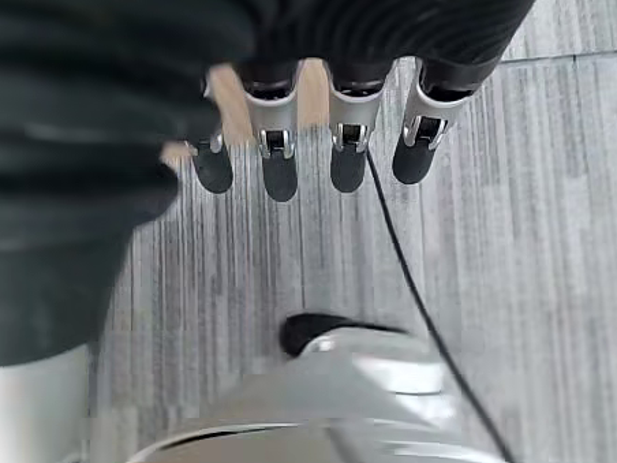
> Is the distance from the camera to the spot at (302, 29) smaller than the distance from the camera to the spot at (141, 387)?
Options: No | Yes
Yes
> camera to the spot at (157, 425) distance pls
Options: 46.7 inches | 23.3 inches | 33.0 inches
23.3 inches
> I need to know: is the spot at (436, 96) nearer the camera than the spot at (369, 200) is?
Options: No | Yes
Yes
> What distance separates the spot at (608, 10) from the camera?
Options: 28.3 inches | 14.0 inches
28.3 inches
> Can you tell how far the spot at (154, 398) is from the camera?
Options: 51.7 inches | 23.8 inches
23.8 inches
